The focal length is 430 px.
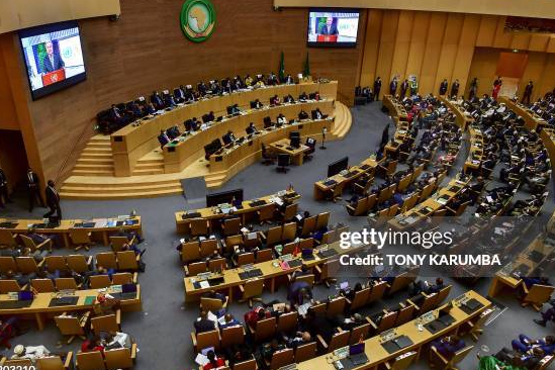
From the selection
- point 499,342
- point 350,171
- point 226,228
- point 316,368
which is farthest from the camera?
point 350,171

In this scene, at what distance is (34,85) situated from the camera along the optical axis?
39.4ft

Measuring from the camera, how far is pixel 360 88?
83.7 ft

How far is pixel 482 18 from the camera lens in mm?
24220

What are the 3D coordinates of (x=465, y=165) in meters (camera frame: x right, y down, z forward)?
(6.71, -0.71, 15.47)

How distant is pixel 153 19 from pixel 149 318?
12.6 meters

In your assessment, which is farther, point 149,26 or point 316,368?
point 149,26

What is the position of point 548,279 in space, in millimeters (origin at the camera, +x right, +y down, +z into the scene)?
(6317, 2203, 10184)

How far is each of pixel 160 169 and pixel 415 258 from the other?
856 centimetres

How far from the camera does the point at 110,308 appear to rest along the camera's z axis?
8460mm

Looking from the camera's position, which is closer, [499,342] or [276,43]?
[499,342]

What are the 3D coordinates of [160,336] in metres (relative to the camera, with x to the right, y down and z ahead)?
(-2.30, 2.97, 8.49)

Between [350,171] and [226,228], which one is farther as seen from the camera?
[350,171]

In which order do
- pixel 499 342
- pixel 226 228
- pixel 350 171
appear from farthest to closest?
pixel 350 171, pixel 226 228, pixel 499 342

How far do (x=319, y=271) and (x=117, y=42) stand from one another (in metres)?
11.5

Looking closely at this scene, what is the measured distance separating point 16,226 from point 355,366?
896 centimetres

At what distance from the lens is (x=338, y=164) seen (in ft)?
47.7

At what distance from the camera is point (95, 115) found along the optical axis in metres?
15.2

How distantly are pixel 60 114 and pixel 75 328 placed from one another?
7668 millimetres

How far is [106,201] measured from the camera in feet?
43.8

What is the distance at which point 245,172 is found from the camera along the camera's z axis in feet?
51.8

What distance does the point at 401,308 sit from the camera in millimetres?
8543

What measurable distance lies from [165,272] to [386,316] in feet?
17.0
